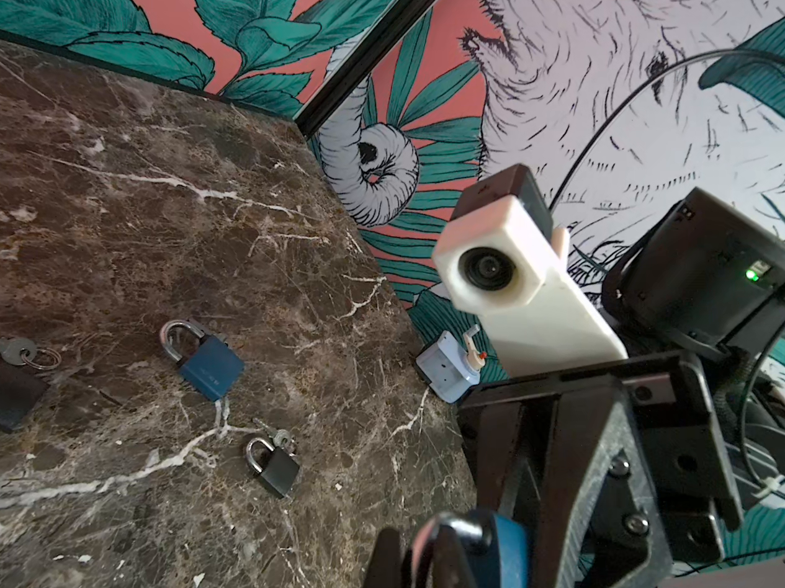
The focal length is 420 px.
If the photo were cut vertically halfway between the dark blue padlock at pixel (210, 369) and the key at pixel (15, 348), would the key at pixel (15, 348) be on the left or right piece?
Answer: Left
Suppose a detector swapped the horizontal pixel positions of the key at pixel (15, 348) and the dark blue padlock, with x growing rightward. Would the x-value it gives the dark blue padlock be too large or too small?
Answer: Too small
